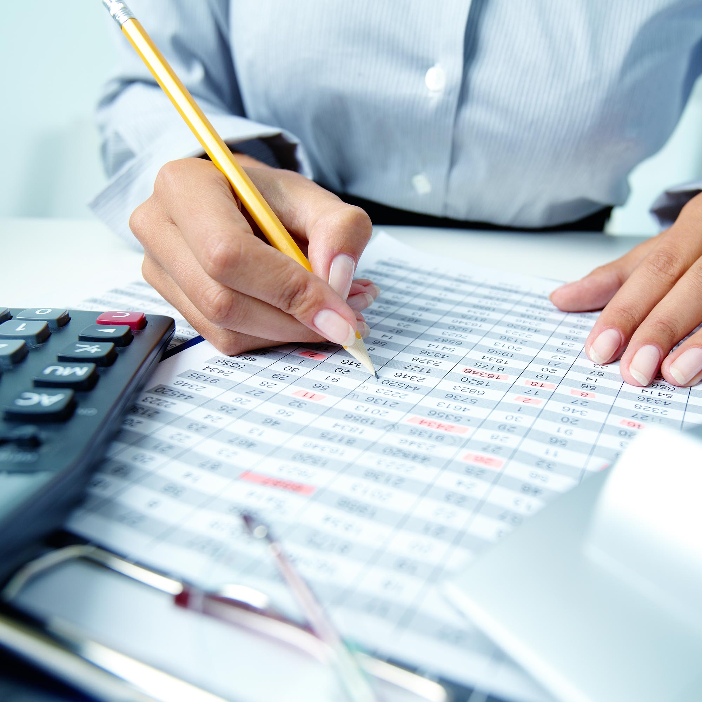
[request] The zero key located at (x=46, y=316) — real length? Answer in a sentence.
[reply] The overall length of the zero key located at (x=46, y=316) works out to 16 mm.
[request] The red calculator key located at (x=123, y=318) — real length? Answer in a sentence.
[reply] The overall length of the red calculator key located at (x=123, y=318) works out to 14 mm.
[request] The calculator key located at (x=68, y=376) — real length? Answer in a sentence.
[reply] The overall length of the calculator key located at (x=68, y=376) works out to 16 mm.
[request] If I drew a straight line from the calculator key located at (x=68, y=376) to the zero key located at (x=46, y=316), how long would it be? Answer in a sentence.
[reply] Measured point to point, the calculator key located at (x=68, y=376) and the zero key located at (x=46, y=316) are 37 mm apart.
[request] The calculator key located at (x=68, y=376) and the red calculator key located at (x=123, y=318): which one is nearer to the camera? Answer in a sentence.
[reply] Looking at the calculator key located at (x=68, y=376) and the red calculator key located at (x=123, y=318), the camera sits closer to the calculator key.
